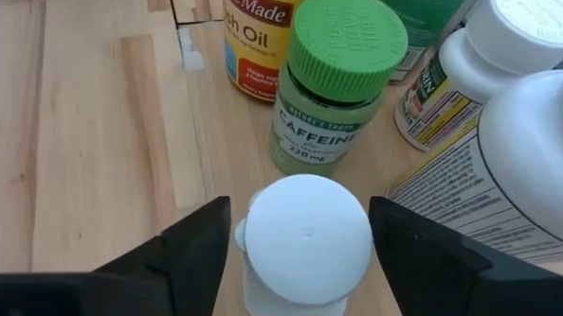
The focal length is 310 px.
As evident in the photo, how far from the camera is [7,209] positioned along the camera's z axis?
208mm

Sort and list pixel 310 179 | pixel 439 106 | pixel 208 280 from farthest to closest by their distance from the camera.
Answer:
pixel 439 106
pixel 310 179
pixel 208 280

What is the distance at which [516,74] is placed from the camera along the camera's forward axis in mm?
147

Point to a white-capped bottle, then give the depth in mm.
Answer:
[303,248], 89 mm

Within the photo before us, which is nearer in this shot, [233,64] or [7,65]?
[233,64]

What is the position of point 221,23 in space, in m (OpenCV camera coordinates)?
(-0.049, -0.109, 0.245)

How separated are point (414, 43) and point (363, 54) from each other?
4.12 inches

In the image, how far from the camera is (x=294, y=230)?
91 mm

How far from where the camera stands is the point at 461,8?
0.572 ft

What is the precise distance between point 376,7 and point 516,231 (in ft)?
0.322

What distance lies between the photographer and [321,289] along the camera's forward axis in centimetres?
8.3

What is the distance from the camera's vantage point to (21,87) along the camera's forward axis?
0.252 m

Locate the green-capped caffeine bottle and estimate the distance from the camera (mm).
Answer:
(338,78), 114 mm

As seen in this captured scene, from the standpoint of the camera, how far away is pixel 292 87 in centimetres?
13.2

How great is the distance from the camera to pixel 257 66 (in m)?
0.181

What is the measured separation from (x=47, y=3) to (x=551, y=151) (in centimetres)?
40.5

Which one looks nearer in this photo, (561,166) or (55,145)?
(561,166)

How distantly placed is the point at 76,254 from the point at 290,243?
0.181 metres

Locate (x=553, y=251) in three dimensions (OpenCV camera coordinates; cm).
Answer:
(9.3, 3.2, 10.6)
